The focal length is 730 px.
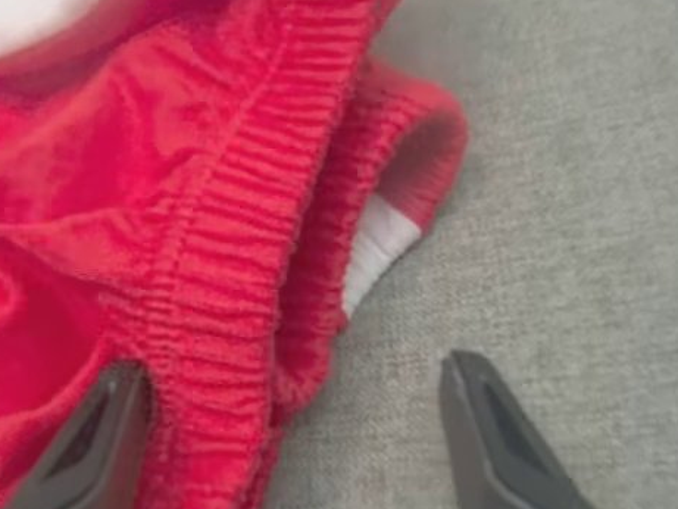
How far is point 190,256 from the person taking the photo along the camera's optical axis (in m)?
0.100

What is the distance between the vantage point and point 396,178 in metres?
0.123

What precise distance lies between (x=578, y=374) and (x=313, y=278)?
0.041 metres

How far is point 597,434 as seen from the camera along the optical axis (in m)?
0.100

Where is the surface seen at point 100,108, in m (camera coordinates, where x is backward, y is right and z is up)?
(-0.117, -0.039, 0.024)

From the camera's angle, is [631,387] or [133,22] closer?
[631,387]

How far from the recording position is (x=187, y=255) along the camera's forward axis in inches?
3.93

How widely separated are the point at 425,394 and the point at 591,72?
0.215 feet

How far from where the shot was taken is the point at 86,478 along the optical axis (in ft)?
0.264

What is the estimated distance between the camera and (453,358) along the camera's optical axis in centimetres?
10.4

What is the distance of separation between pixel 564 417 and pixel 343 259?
39mm

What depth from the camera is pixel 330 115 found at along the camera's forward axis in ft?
0.341

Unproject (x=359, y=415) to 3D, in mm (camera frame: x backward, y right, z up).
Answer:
(-112, 3, -25)

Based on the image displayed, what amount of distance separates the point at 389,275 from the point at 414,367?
0.058 ft

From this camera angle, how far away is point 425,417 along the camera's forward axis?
0.357 feet

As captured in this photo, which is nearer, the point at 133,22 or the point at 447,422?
the point at 447,422

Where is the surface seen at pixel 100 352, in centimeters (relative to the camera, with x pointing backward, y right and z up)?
(-10.8, -3.7, -1.5)

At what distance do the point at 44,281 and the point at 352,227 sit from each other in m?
0.049

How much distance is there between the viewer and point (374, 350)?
11.7 centimetres

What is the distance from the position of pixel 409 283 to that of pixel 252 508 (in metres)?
0.045

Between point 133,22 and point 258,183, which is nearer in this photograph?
point 258,183
